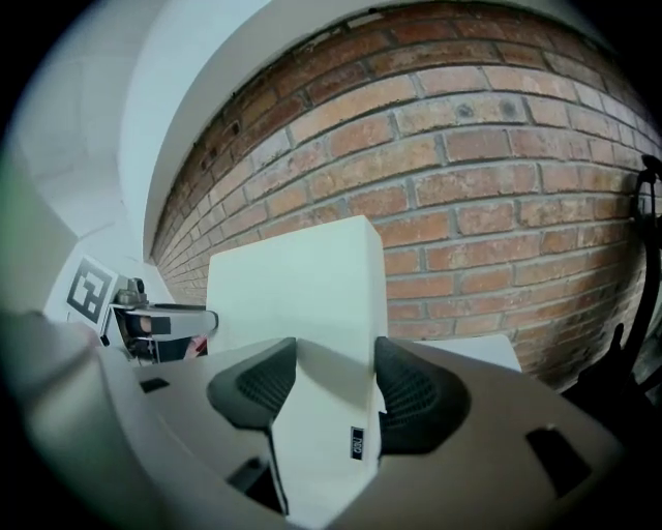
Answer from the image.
- Compared with the slab seen at (300, 291), is the spot at pixel (214, 231) closer to the camera? (Y/N)
- N
- Distance from the slab seen at (300, 291) to the spot at pixel (214, 231)? Round it.
- 0.57 m
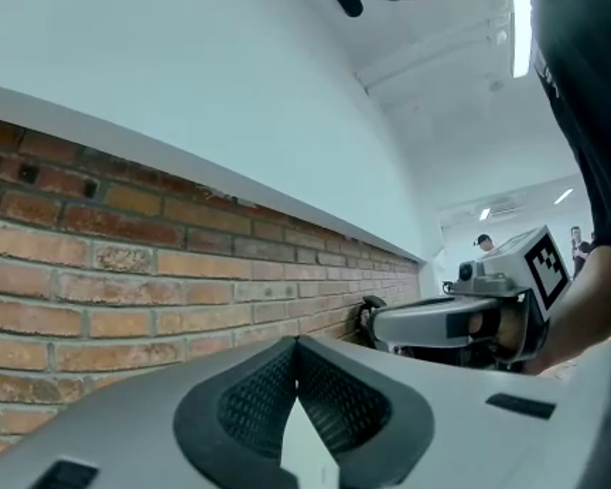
- Compared with the spot at pixel (269, 40), is the spot at pixel (467, 160) closer to the camera? (Y/N)
- N
- Distance from the spot at pixel (328, 82) to the spot at pixel (434, 253)? Round it.
- 2.56 m
